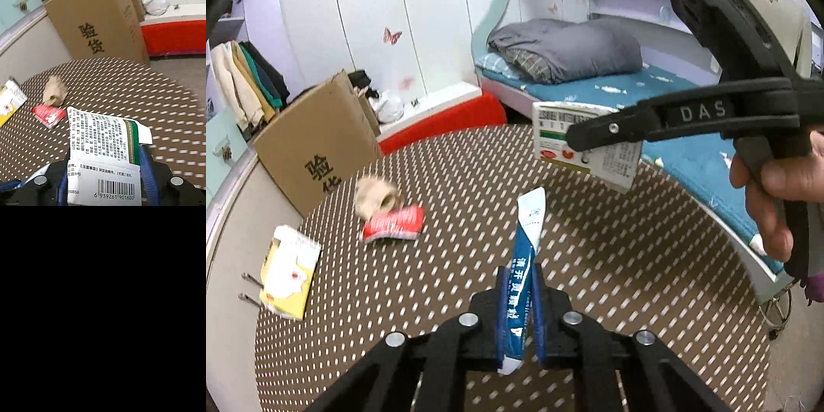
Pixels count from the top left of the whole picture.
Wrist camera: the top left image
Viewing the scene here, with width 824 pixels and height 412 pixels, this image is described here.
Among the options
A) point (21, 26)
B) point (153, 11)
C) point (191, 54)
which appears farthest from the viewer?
point (191, 54)

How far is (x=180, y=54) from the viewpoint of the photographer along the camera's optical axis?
1.328 m

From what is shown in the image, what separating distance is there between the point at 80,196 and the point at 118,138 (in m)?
0.044

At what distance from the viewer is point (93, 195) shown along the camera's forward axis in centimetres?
7.9

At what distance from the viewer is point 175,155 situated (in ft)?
0.527

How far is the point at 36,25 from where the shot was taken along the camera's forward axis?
2.936 feet

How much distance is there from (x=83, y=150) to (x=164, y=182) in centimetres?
4.8

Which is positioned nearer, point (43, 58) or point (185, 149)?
point (185, 149)

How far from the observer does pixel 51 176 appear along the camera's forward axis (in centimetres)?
8.0

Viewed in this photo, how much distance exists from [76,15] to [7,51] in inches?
17.46

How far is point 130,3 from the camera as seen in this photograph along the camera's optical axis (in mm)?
966

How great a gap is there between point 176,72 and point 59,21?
3.042 ft

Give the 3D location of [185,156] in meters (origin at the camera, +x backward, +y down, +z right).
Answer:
(-0.156, 0.056, 0.087)

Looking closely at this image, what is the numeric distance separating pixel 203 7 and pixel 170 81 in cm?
132.2

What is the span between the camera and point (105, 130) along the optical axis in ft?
0.351

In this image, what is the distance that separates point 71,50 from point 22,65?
39.9 cm

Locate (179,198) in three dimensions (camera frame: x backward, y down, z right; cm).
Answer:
(-6.0, 4.2, 3.4)

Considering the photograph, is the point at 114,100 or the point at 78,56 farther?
the point at 78,56

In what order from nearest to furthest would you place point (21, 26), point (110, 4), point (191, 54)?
point (110, 4) < point (21, 26) < point (191, 54)

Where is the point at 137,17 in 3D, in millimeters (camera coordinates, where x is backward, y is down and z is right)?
(-1072, -608, 237)

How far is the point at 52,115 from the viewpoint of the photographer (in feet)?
0.861

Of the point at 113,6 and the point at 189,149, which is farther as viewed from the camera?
the point at 113,6

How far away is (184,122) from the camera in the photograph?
182mm
